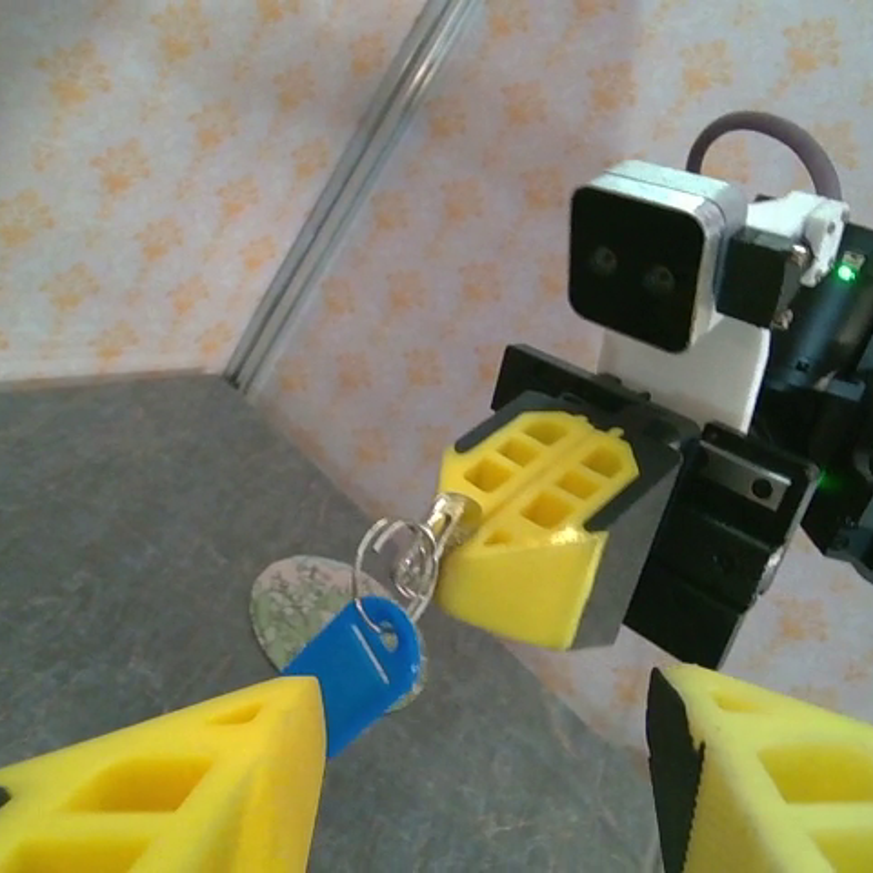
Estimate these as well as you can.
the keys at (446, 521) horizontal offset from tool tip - Left by 11 mm
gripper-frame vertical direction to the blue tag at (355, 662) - Down
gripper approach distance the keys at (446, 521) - 73 mm
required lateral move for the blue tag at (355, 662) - Left
